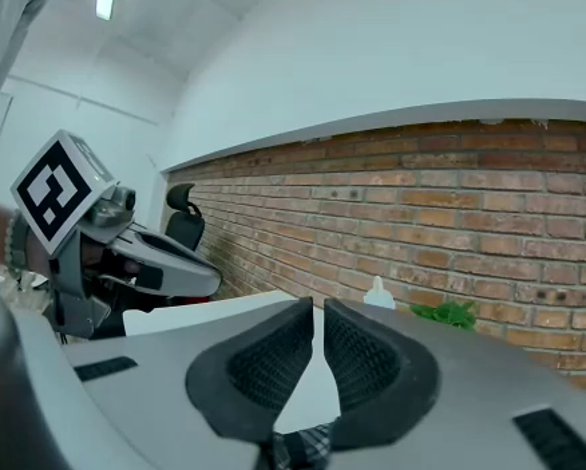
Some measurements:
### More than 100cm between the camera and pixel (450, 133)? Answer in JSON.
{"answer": false}

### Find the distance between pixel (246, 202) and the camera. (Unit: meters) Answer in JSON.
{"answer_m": 1.240}

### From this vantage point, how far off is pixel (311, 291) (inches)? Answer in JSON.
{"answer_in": 33.5}

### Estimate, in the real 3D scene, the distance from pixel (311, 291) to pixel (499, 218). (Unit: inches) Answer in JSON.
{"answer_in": 28.1}

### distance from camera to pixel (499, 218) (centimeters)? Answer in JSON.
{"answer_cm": 38.8}

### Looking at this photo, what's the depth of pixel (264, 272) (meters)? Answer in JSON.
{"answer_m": 1.080}

